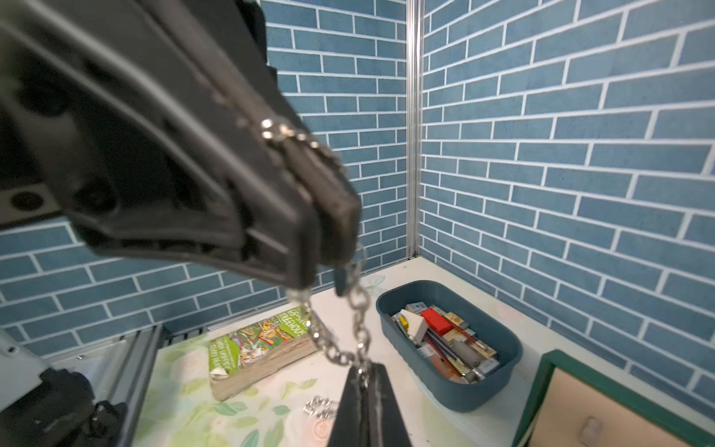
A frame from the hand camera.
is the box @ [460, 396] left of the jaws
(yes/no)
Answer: No
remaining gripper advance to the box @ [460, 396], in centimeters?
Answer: 16
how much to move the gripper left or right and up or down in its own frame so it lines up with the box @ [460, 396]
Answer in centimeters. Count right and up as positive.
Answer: (14, -26)
